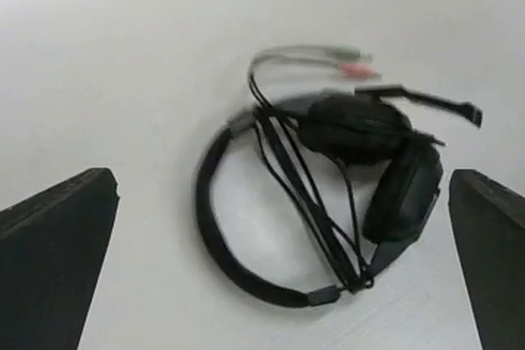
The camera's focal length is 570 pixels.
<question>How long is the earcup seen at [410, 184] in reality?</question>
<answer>About 8.7 cm, I think.</answer>
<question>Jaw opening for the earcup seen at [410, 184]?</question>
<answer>Somewhere near 4.8 cm.</answer>
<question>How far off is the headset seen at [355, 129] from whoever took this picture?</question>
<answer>Around 46.5 cm.</answer>
